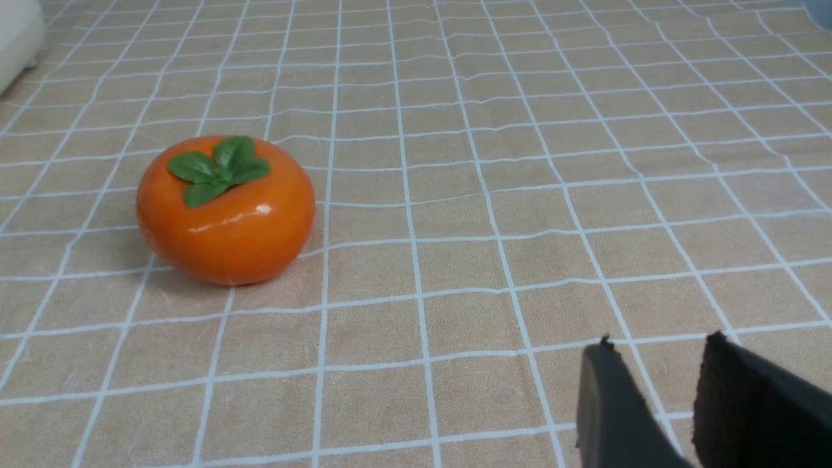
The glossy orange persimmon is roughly 84 mm across.
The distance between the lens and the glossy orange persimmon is 277 mm.
